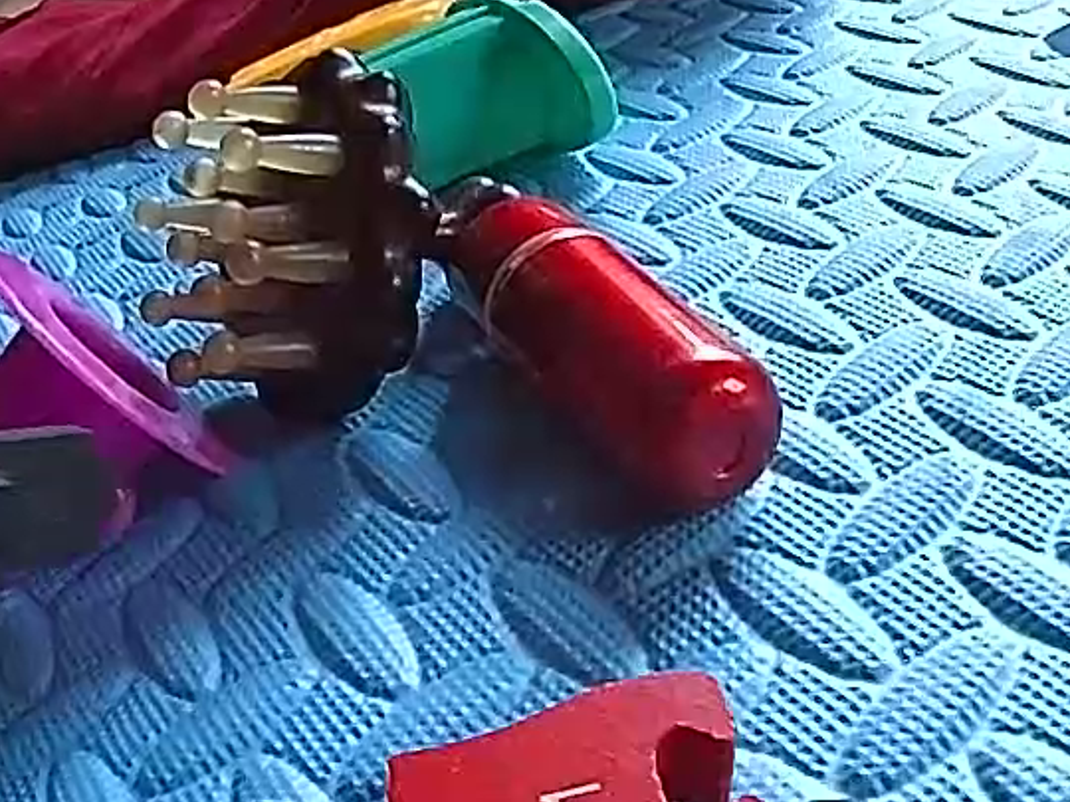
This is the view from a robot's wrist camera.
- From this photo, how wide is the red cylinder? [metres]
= 0.025
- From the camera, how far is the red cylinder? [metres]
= 0.164
